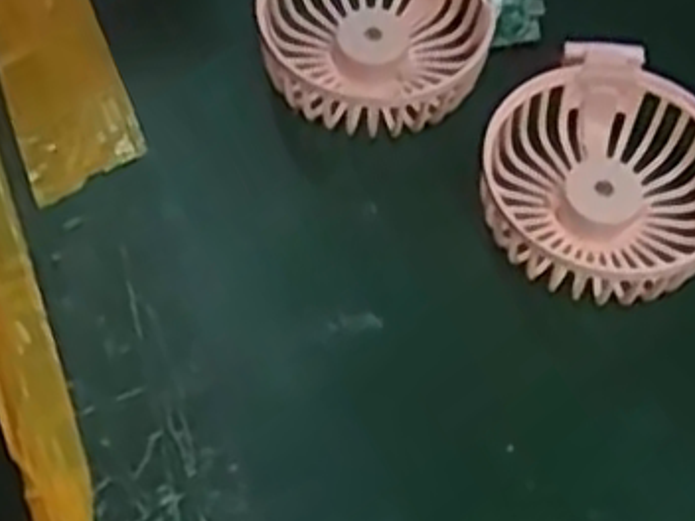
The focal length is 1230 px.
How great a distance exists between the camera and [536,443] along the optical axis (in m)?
0.411

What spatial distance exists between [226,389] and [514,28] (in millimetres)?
190

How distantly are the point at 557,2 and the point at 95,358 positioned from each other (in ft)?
0.785

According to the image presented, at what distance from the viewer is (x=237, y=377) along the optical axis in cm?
41.8

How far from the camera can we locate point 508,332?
16.99 inches

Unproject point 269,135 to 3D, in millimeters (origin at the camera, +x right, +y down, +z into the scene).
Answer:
(-30, -48, 473)

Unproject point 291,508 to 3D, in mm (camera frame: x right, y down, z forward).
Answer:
(-18, 79, 393)

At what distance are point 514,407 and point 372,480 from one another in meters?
0.057

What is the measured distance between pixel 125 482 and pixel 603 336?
17.0 cm

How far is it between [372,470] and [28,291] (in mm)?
138

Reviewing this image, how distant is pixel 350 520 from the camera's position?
15.39 inches

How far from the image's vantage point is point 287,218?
0.458 meters

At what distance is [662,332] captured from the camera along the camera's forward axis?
0.430 metres

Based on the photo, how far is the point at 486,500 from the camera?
397mm

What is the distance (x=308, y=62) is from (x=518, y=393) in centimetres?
15.8

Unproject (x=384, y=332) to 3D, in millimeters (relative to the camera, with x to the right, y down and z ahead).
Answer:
(13, 25, 432)

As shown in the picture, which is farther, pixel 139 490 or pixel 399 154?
pixel 399 154

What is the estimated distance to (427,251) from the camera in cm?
44.9

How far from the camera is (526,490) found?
1.313ft

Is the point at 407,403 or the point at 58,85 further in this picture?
the point at 58,85
